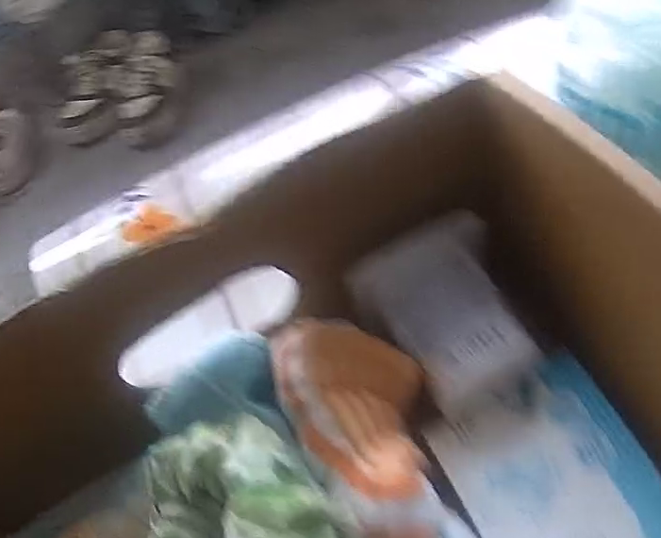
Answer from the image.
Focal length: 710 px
**Does the camera see the surface at (50,18) at a greater distance than the surface at (621,59)?**
yep

**How far apart, point to point, are the surface at (50,18) and the surface at (300,508)?**
141.3 cm

**Is the separation between the surface at (272,64) and the camera under 220 cm?**
yep

**I need to know which of the surface at (9,364) and the surface at (300,508) is farther from the camera.**
the surface at (9,364)

